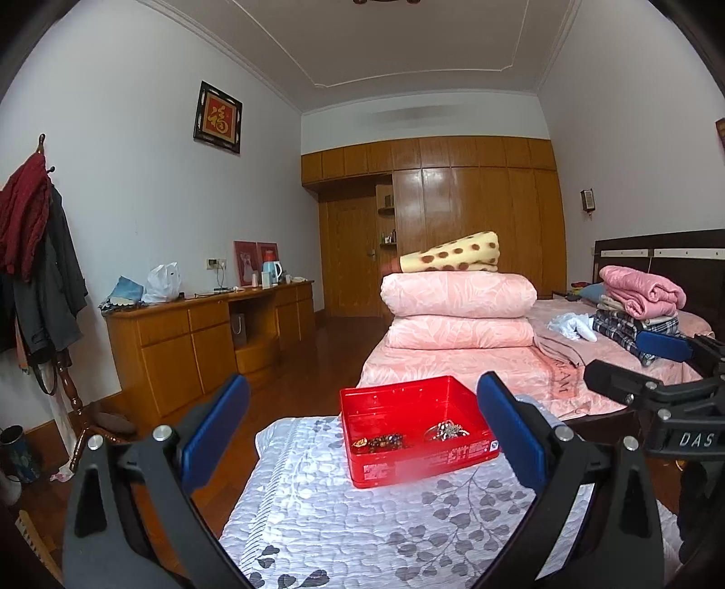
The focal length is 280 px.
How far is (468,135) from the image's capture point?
311.2 centimetres

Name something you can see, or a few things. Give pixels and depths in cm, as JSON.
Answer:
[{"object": "red box", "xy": [407, 426], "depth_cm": 49.5}, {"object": "grey leaf-patterned cloth", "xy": [363, 521], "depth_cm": 26.7}]

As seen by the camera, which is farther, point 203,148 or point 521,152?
point 521,152

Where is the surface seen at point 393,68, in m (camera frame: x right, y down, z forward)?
(0.363, -2.905, 2.633)

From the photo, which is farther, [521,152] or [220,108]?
[521,152]

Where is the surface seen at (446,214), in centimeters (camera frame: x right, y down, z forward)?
(103.1, -105.1, 331.7)

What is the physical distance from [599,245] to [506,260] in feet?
4.211

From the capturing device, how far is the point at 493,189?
310.8cm

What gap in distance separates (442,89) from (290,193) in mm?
2677

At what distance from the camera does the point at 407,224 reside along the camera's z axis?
3.461 m

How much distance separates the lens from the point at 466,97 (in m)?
3.034

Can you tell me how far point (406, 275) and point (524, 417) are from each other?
1.066 metres

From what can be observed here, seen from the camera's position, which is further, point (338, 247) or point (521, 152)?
point (338, 247)

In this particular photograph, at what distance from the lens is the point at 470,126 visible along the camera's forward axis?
10.142ft

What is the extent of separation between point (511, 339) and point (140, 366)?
5.830ft

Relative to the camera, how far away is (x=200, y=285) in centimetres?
202.6

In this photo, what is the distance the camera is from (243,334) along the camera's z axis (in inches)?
77.38

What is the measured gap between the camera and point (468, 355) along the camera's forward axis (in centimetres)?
101.0
